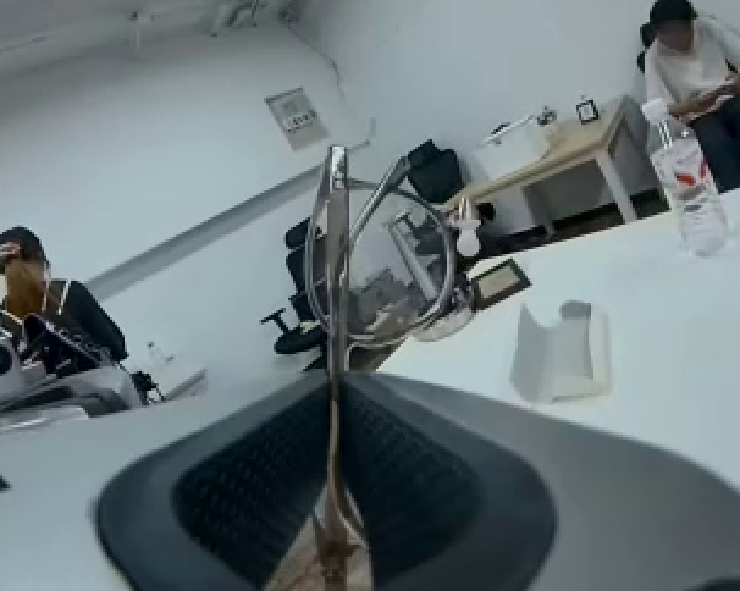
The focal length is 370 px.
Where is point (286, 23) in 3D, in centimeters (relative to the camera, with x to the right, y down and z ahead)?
(-81.8, -271.0, 296.3)

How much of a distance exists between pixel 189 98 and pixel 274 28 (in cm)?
128.9

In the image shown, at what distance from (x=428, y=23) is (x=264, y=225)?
2.100 m

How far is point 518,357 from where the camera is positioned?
486mm

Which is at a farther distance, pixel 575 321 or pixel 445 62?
pixel 445 62

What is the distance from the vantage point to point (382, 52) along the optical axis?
2748 millimetres

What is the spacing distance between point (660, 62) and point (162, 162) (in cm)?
314.9

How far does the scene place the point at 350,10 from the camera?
2.657 m

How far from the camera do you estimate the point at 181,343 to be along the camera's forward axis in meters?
2.405

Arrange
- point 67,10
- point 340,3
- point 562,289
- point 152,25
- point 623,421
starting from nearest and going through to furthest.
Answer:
1. point 623,421
2. point 562,289
3. point 67,10
4. point 152,25
5. point 340,3

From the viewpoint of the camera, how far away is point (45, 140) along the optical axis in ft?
5.965

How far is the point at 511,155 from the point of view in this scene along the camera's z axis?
5.830ft

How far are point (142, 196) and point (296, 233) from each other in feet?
3.901

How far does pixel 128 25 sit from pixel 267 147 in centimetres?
150.4

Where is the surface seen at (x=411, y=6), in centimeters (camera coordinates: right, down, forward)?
(38.6, -225.5, 232.8)

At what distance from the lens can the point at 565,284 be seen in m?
0.645

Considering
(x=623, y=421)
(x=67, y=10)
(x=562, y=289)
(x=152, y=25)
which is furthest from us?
(x=152, y=25)

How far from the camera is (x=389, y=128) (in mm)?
3201

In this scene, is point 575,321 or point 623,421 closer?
point 623,421

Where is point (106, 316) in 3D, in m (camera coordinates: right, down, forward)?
(-1.103, 0.143, 1.370)

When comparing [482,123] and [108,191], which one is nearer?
[108,191]

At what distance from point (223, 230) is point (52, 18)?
6.703 feet

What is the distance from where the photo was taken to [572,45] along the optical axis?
1871 mm
